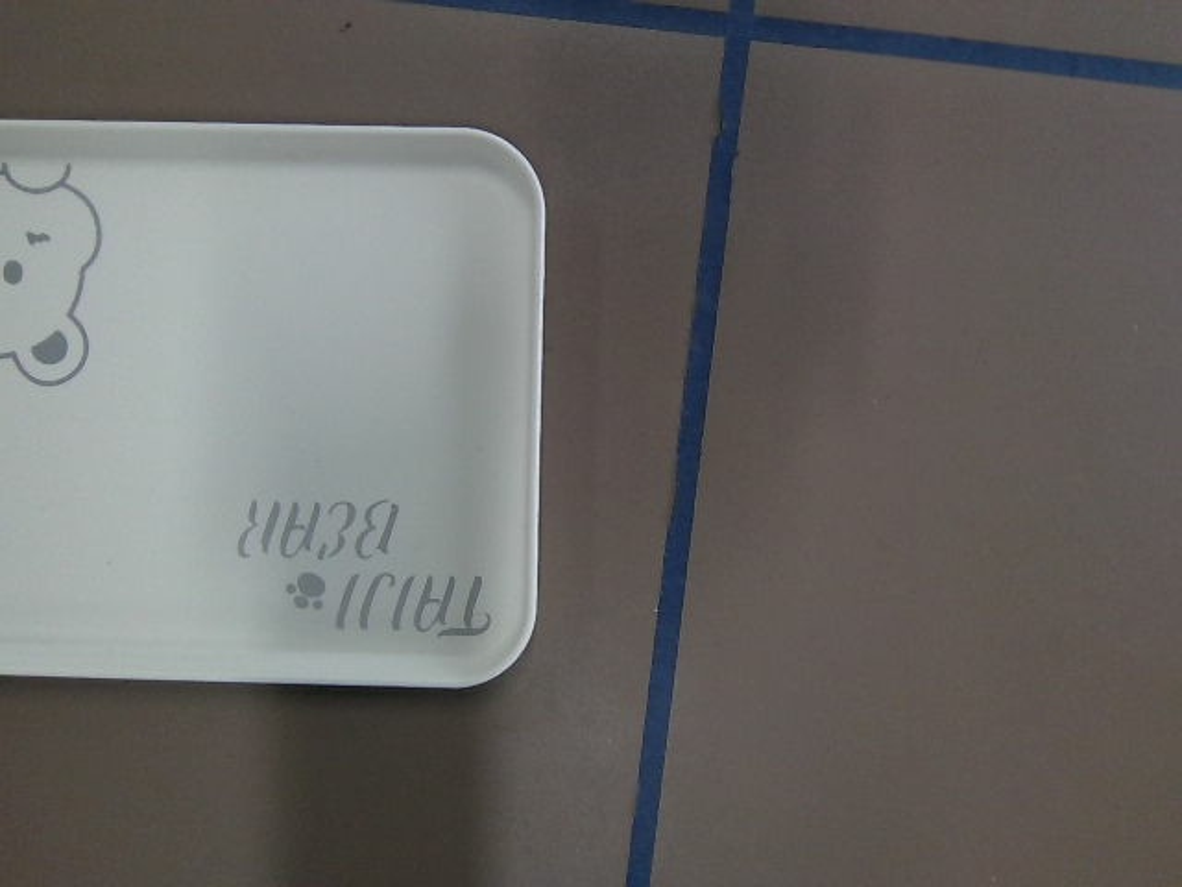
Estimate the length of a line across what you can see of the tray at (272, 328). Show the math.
Physical span ≈ 22.6 cm
Opposite edges: (263, 681), (273, 127)
Span in pixels = sqrt((273 - 263)^2 + (681 - 127)^2) = 554 px
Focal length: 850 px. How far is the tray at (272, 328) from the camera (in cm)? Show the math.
Depth = focal length * physical span / span in pixels = 850 * 22.6 / 554 = 34.7 cm
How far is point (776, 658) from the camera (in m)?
0.356
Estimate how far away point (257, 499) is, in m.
0.353
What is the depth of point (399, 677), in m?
0.351
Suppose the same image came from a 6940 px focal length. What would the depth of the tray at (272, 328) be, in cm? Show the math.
Depth = focal length * physical span / span in pixels = 6940 * 22.6 / 554 = 283.1 cm
